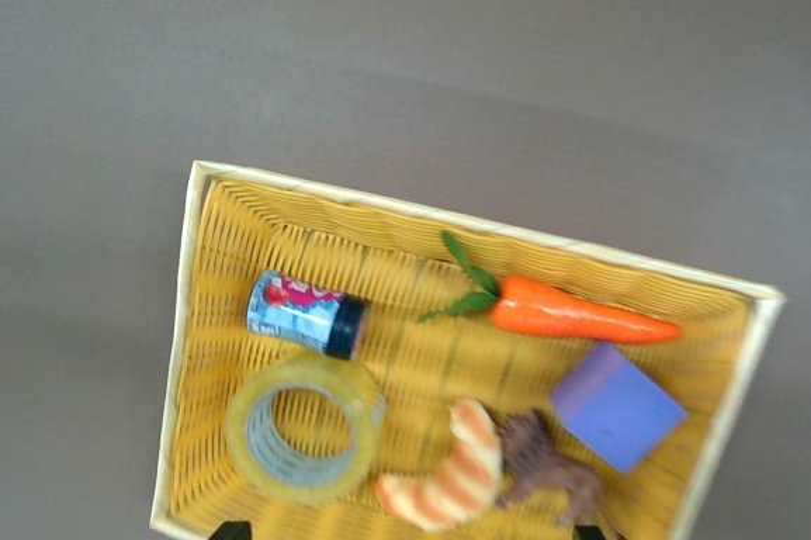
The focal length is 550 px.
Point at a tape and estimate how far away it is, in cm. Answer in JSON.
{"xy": [288, 474], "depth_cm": 41.6}
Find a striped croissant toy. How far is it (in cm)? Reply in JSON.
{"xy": [460, 491], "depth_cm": 41.5}
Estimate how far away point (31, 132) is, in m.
0.411
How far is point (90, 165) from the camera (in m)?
0.415
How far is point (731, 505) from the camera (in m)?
0.446
